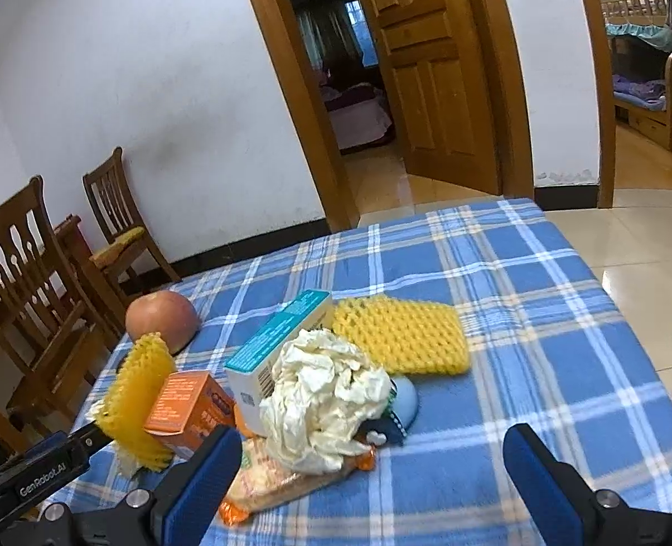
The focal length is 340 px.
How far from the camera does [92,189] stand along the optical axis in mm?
1639

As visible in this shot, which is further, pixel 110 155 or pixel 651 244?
pixel 110 155

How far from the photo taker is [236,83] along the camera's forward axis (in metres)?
1.326

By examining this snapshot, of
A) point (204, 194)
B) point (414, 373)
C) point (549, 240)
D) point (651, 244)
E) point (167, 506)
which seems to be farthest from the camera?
point (204, 194)

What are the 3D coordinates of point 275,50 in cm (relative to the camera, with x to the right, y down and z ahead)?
(-27.6, -95.6, 121.9)

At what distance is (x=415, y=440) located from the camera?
0.170 m

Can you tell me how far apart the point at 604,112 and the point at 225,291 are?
163.8 centimetres

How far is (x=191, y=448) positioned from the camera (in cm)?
18.3

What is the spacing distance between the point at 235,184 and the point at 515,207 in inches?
59.14

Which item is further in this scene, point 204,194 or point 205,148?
point 204,194

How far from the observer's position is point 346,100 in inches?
130.85

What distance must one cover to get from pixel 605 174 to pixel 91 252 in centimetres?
303.2

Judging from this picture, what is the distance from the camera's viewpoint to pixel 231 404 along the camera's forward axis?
220 mm

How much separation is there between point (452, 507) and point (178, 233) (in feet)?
6.510

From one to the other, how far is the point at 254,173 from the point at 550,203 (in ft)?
4.592

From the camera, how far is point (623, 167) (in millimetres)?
1641

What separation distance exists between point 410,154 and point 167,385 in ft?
7.220

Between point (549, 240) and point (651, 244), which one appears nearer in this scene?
point (549, 240)

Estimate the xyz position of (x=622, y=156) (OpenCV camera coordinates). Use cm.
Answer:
(205.1, -99.7, 178.6)

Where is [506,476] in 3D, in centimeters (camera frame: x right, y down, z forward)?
(8.5, 9.9, 13.3)

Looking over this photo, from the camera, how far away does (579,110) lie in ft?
3.574

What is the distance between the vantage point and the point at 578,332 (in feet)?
0.611

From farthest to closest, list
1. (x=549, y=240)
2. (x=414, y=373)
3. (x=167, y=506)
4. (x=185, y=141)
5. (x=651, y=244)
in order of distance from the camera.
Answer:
(x=185, y=141), (x=651, y=244), (x=549, y=240), (x=414, y=373), (x=167, y=506)
